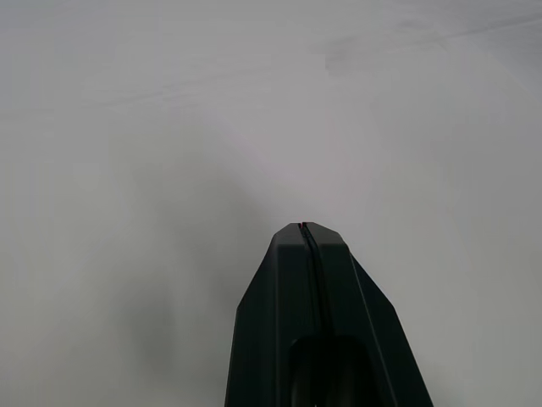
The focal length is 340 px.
The point at <327, 69>: less than 18 in from camera? Reply YES or NO.
YES
The point at <230, 170> or the point at <365, 292>, farther from camera?
It's the point at <230, 170>.
Distance of the point at <230, 170> relative to the point at <166, 297>?
Approximately 2.7 in.
Depth comparison between the point at <166, 297> and the point at <304, 292>: which is farther?
The point at <166, 297> is further.
How far is the point at <327, 69> away from the point at <157, 297>?
approx 7.0 in
How far from the point at <365, 292> is the point at <387, 309>?
Close to 0.2 in.
What distance is the point at <157, 297> from the camera at?
Roughly 4.9 in.
